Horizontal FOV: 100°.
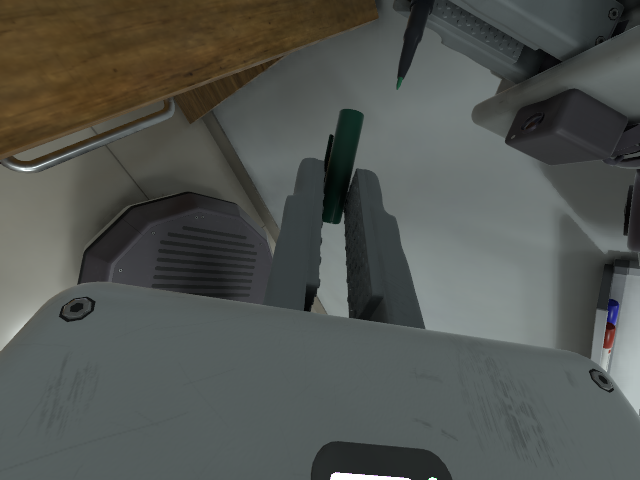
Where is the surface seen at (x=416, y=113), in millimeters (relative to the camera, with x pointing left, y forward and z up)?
(-163, 453, 213)

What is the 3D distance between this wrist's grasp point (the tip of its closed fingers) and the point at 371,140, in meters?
0.445

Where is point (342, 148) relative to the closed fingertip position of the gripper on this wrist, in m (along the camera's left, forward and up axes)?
(-0.002, -0.019, 0.004)

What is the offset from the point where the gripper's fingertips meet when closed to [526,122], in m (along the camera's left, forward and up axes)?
(-0.102, 0.002, 0.024)

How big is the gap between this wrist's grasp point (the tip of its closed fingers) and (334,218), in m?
0.031

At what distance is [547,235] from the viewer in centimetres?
43.5

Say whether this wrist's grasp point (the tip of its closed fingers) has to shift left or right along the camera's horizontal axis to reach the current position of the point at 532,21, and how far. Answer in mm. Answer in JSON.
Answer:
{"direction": "right", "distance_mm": 82}

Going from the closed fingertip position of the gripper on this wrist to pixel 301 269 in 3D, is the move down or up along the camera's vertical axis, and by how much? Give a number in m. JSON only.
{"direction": "down", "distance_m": 0.046}

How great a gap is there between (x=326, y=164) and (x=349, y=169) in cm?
1.3

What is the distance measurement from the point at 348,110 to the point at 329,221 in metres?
0.050

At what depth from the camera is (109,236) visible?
2.109ft

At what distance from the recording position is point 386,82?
1.490ft

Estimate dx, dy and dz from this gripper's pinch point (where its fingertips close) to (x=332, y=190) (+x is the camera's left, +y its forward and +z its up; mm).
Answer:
(2, -16, -15)

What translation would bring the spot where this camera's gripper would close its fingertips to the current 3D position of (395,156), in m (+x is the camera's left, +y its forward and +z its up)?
(-0.141, 0.389, 0.127)

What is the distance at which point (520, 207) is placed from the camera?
436mm

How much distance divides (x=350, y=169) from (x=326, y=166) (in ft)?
0.042

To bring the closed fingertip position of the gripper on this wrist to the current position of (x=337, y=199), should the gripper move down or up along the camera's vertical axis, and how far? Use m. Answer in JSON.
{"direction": "down", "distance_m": 0.019}

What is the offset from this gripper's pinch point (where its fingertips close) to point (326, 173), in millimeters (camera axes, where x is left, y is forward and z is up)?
(5, -12, -6)

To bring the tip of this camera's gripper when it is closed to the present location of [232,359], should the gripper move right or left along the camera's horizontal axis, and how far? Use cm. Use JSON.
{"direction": "left", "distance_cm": 2.1}

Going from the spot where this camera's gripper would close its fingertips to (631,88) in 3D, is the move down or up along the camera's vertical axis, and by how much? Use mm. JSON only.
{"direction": "up", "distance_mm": 25}
